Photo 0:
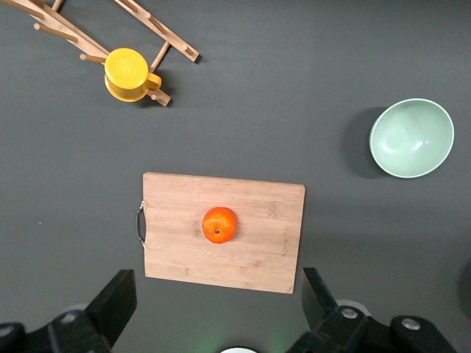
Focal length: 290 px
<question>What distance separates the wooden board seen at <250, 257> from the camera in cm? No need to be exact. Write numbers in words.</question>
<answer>Sixty centimetres.</answer>
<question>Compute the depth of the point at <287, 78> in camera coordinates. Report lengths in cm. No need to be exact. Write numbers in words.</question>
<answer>Fifty-three centimetres.</answer>
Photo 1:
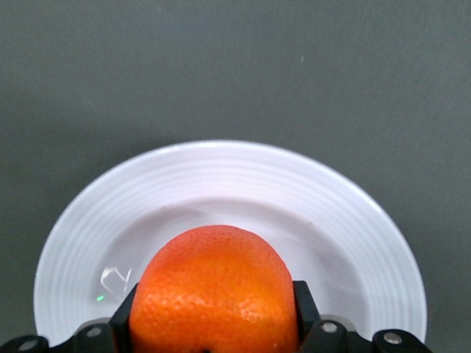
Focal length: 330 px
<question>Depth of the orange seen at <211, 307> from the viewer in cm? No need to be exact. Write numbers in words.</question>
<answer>Eleven centimetres.</answer>
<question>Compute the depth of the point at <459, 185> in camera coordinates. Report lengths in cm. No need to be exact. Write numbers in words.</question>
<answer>Nineteen centimetres.</answer>
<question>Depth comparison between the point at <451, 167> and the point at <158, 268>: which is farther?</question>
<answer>The point at <451, 167>.</answer>
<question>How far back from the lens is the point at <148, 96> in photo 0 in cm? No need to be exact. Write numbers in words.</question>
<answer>Fifty-seven centimetres.</answer>
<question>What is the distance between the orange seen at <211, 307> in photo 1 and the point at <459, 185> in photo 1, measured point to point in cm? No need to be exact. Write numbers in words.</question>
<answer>Sixteen centimetres.</answer>
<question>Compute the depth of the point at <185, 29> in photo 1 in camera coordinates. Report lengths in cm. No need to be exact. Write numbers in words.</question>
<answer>Eighteen centimetres.</answer>
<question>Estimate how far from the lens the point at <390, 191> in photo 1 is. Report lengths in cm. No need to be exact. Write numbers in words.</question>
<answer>Nineteen centimetres.</answer>
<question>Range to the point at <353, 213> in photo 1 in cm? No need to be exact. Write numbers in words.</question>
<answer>Seventeen centimetres.</answer>
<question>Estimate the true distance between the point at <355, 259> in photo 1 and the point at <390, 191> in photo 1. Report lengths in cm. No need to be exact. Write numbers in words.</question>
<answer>Five centimetres.</answer>
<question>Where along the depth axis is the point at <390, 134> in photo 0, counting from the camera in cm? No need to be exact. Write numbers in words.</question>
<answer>Fifty-three centimetres.</answer>
